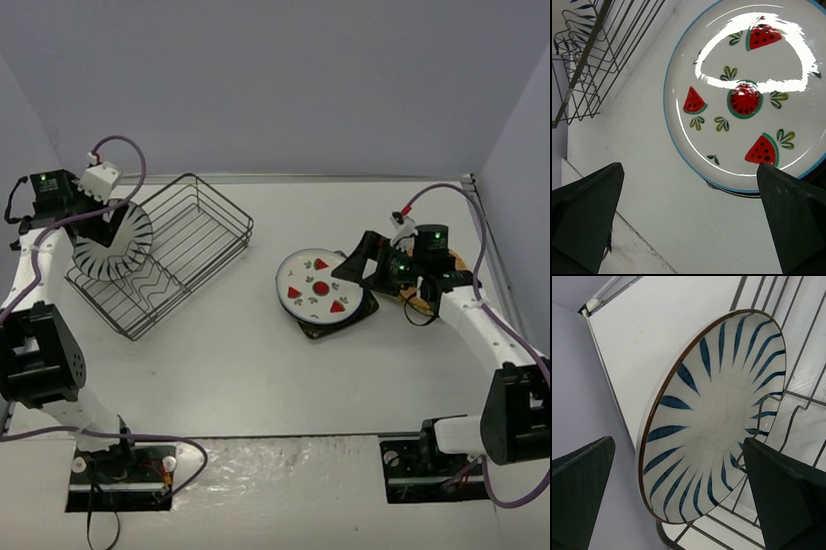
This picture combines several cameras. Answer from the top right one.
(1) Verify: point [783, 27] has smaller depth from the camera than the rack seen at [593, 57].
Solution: yes
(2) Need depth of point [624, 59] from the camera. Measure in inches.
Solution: Approximately 18.7 in.
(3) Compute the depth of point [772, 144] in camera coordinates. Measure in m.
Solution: The depth is 0.224 m.
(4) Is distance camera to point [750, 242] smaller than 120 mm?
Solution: no
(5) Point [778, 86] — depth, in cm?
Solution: I'd estimate 21.8 cm.
